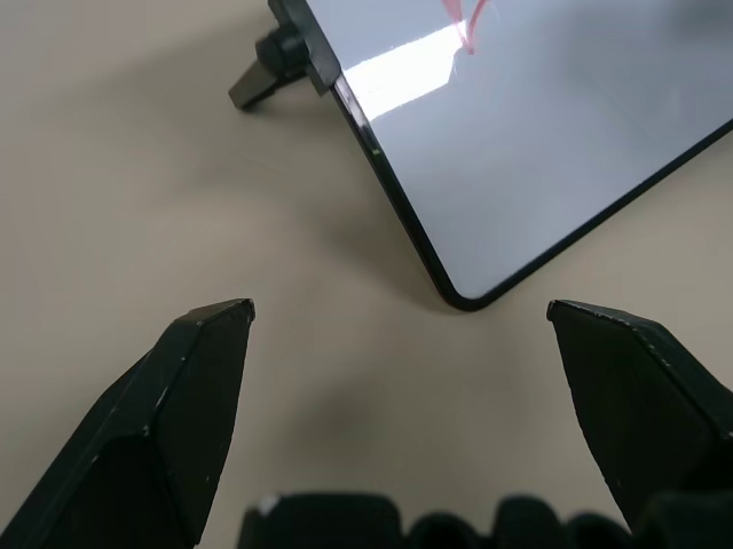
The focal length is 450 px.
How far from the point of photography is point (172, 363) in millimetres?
66

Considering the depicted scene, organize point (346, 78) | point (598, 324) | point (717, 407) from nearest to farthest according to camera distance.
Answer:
point (717, 407), point (598, 324), point (346, 78)

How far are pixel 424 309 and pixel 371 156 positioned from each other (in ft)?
0.169

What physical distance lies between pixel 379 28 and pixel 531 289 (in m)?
0.097

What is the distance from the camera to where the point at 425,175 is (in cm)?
13.9

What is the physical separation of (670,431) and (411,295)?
91 mm

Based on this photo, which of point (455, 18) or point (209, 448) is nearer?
point (209, 448)

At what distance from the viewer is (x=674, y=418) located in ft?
0.211

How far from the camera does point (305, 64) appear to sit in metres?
0.124

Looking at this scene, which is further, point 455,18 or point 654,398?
point 455,18

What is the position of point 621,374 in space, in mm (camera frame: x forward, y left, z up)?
(76, -43, -17)

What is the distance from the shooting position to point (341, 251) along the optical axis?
5.98 inches

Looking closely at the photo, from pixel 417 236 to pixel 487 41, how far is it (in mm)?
68

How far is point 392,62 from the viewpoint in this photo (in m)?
0.136

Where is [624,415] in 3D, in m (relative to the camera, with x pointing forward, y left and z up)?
(0.075, -0.043, -0.024)

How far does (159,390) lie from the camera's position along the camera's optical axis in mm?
62

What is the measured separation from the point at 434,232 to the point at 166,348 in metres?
0.091

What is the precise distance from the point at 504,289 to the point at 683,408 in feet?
0.289

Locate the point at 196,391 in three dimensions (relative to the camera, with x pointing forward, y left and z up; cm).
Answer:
(6.9, 2.6, -1.8)

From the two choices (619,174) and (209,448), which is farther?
(619,174)

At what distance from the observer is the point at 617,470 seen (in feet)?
0.252

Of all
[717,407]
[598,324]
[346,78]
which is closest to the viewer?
[717,407]

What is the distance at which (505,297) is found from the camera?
0.152 metres
